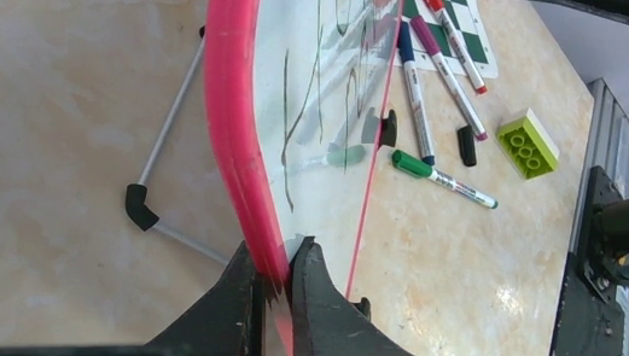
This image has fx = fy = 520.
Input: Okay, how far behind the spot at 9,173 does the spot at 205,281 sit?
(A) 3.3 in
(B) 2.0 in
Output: B
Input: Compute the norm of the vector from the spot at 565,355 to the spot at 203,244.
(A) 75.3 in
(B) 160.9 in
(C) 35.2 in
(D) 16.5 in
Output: D
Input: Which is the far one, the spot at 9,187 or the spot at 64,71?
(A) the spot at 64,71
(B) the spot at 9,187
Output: A
